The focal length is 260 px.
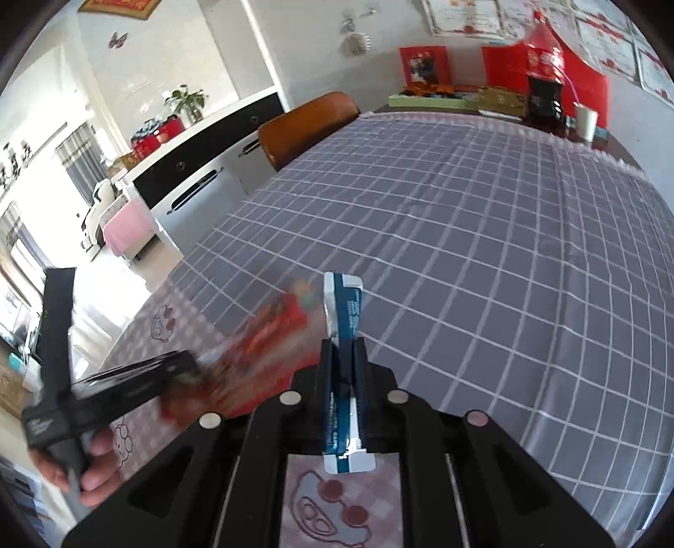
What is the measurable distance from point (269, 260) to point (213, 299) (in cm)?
8.6

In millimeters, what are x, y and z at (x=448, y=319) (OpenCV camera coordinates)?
(90, 30, 199)

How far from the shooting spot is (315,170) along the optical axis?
17.47 inches

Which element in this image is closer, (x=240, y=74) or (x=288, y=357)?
(x=288, y=357)

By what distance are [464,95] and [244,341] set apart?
0.86 m

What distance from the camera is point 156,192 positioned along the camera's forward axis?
31.72 inches

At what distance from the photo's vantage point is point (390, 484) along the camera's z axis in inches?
5.13

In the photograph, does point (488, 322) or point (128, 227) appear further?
point (128, 227)

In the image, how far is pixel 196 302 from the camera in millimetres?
298

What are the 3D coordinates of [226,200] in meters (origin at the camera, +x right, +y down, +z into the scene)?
(-0.530, -0.385, 1.099)

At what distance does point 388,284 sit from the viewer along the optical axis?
9.43 inches

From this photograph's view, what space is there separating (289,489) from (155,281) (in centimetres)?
223.1

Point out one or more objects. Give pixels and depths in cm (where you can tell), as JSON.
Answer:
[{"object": "grey-blue checked cloth", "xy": [485, 236], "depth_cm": 24.4}, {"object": "blue-and-white foil wrapper", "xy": [343, 312], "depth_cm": 11.5}, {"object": "white cup", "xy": [587, 120]}, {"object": "red wrapper", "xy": [270, 333], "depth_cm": 22.7}, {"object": "brown chair", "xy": [308, 122], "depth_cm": 65.2}]

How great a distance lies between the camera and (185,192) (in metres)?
0.91

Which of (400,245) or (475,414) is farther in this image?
(400,245)

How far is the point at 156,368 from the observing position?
0.14 metres

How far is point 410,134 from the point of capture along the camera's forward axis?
471mm

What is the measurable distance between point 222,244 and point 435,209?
12.04 inches
